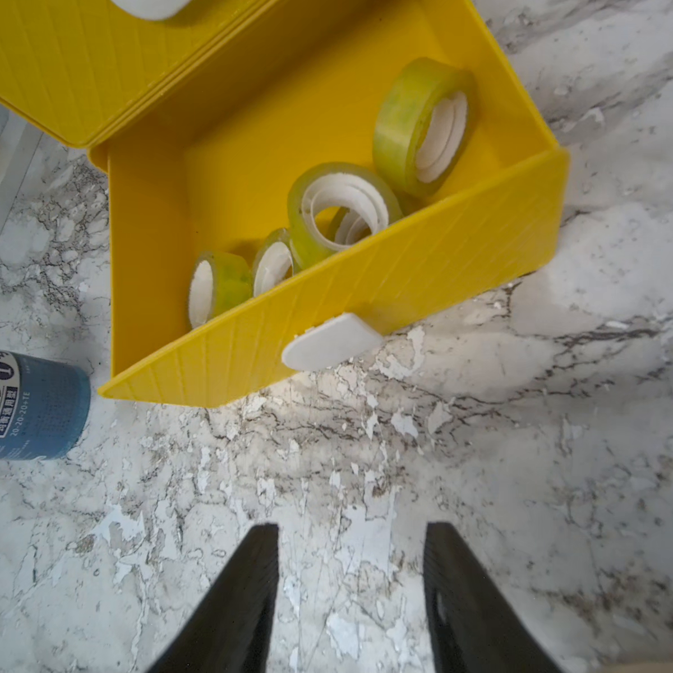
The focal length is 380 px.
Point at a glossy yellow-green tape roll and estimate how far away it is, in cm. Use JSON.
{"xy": [425, 115], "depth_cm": 15.4}
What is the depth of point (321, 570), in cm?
16.3
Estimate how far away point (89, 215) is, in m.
0.33
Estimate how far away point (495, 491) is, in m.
0.14
